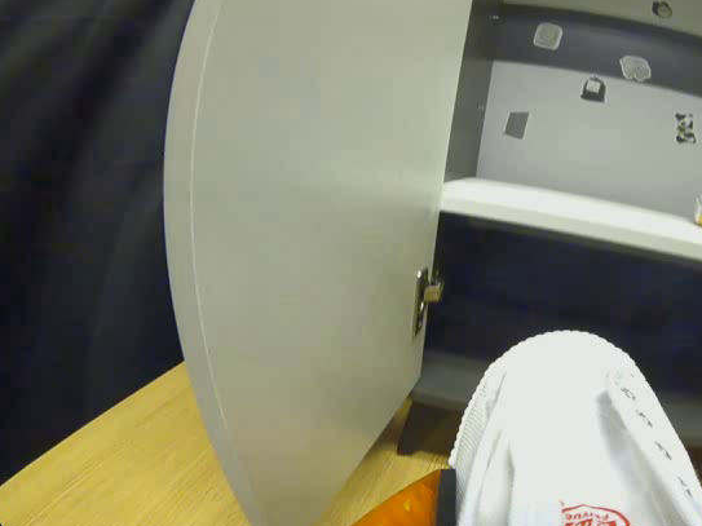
distance camera to the open shoe cabinet at (634, 222) - 31.4 cm
pixel (407, 352) camera depth - 36.3 cm
pixel (627, 66) distance from viewpoint - 45.5 cm
pixel (394, 372) distance to camera - 34.3 cm
pixel (688, 8) depth - 36.1 cm
camera depth of pixel (317, 525) - 33.8 cm
pixel (149, 190) distance to camera - 88.6 cm
range to pixel (126, 180) - 82.8 cm
